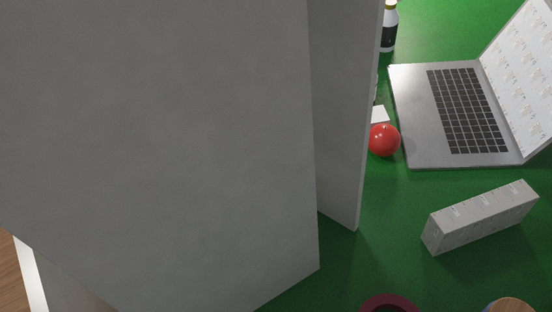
Between the box seen at (478, 217) and the surface at (380, 69), the one more in the foreground is the box seen at (478, 217).
Looking through the camera, the laptop seen at (480, 100) is about eighty-nine centimetres away.
Measured from the camera, the bottle seen at (389, 26) is ninety-eight centimetres away.
In camera coordinates, the surface at (340, 121) has a depth of fifty-three centimetres.
Depth comparison of the surface at (254, 298) and the surface at (231, 50): the farther is the surface at (254, 298).
Depth-wise, of the surface at (176, 274) and the surface at (472, 198), the nearer is the surface at (176, 274).
The camera's distance to the surface at (252, 208) comes out to forty-four centimetres.
The vector from the bottle seen at (389, 26) to the surface at (252, 208) has a length of seventy-three centimetres.
